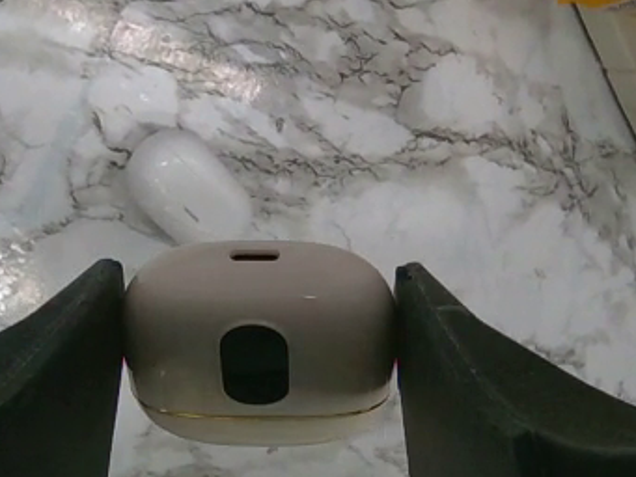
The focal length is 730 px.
From where the picture was taken, the point at column 541, row 94 is about 46cm away.
Of the point at column 562, row 97 and the point at column 290, row 81, nearest the camera position is the point at column 290, row 81.
Between the point at column 125, row 118 and the point at column 387, row 230, the one lying at greater depth is the point at column 387, row 230.
The distance of the point at column 387, row 230 from the point at column 562, row 97 is about 16cm.
Between the point at column 215, row 466 and the point at column 96, row 27, the one that lies farther from the camera is the point at column 215, row 466.
